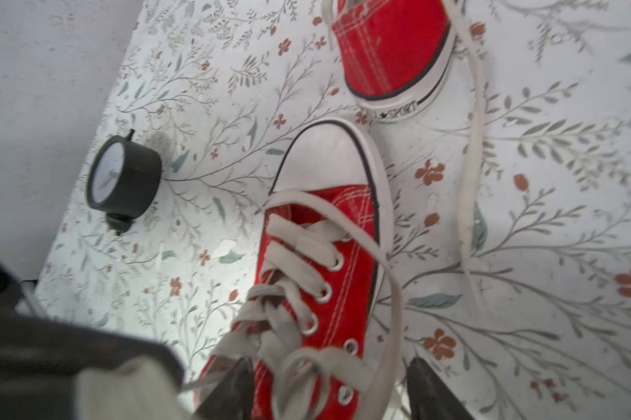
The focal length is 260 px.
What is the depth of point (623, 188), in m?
0.122
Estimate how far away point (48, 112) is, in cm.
44.4
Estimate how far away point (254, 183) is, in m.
0.240
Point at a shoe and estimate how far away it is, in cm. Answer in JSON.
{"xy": [299, 325], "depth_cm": 12.5}
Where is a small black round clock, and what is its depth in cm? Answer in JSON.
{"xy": [124, 179], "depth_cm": 28.4}
